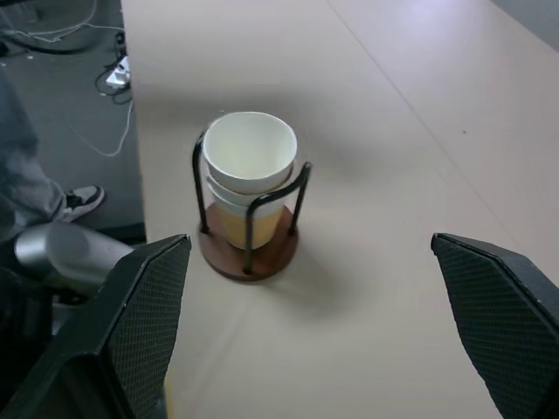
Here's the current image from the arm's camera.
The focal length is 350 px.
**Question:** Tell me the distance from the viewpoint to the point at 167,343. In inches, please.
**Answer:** Estimated at 3 in.

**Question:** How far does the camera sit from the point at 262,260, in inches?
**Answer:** It's 13 in away.

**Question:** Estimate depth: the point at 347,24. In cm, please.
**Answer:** 65 cm from the camera.

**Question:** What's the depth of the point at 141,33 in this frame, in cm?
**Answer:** 57 cm or so.

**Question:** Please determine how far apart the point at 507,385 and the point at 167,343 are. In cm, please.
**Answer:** About 8 cm.

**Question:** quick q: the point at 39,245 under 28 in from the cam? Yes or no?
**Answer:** yes

